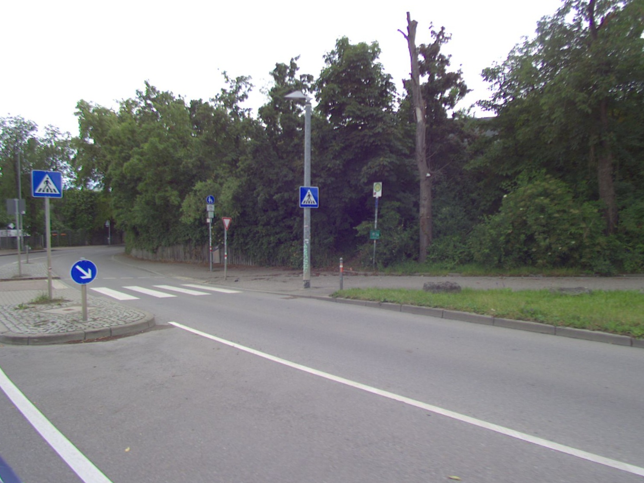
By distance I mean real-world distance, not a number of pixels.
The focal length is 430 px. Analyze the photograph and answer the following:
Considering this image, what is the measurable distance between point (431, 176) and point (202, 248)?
46.7ft

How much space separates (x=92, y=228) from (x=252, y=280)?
5737cm

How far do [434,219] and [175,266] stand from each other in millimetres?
16063

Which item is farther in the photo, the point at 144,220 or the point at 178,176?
the point at 144,220

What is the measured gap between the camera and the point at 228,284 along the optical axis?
54.2 feet

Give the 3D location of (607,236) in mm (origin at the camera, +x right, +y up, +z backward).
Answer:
(9105, 144, -13699)

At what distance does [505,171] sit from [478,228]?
3156 mm

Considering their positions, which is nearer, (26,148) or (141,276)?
(141,276)

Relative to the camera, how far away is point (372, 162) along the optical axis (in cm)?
1647

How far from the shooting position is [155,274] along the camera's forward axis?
22027mm

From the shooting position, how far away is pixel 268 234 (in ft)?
68.6

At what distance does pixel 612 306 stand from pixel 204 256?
824 inches

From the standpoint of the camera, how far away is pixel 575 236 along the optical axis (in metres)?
13.7

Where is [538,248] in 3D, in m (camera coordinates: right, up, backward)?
(7.21, -0.23, -14.34)

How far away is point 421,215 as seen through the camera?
1797 cm

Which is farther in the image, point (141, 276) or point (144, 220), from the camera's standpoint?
point (144, 220)

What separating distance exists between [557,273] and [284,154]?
1252 centimetres

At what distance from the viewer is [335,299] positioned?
10.6m

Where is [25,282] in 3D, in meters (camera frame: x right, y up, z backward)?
(-11.58, -1.57, -16.79)

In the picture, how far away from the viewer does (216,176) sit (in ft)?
78.1

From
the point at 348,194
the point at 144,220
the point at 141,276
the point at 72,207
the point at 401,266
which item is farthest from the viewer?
the point at 72,207

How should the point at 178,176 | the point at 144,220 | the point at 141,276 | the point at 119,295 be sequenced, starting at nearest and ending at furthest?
the point at 119,295 → the point at 141,276 → the point at 178,176 → the point at 144,220

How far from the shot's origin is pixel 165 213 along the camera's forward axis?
27.3 m
